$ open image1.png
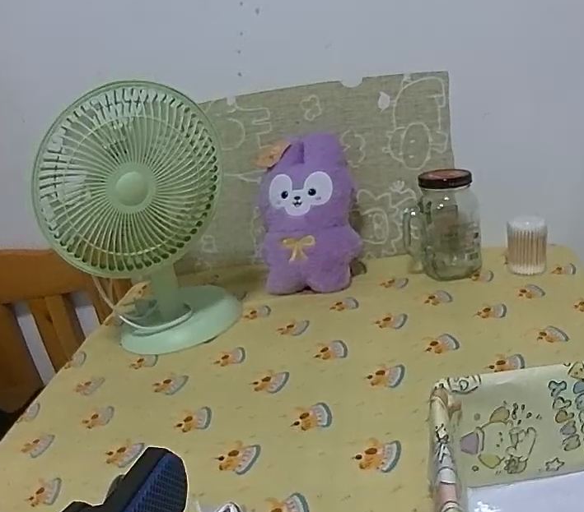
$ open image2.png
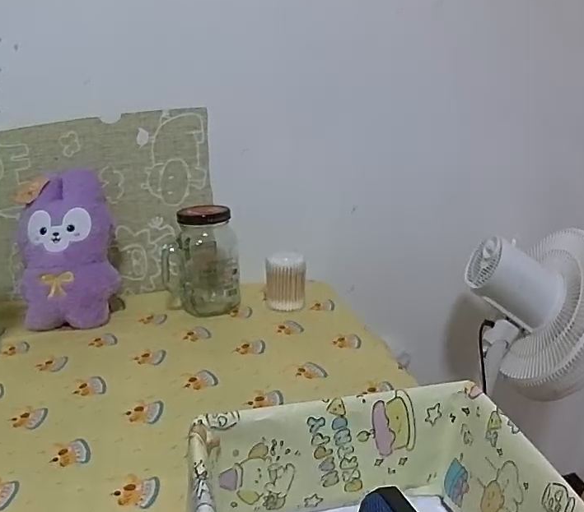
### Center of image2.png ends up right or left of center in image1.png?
right

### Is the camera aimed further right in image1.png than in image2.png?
no

